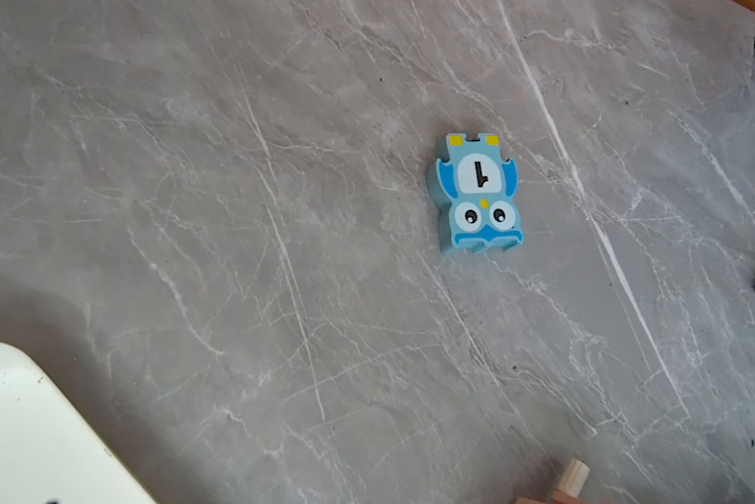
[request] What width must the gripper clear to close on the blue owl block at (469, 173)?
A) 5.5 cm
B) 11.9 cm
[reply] A
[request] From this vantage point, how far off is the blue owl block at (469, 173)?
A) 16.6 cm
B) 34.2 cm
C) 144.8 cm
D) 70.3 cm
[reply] B
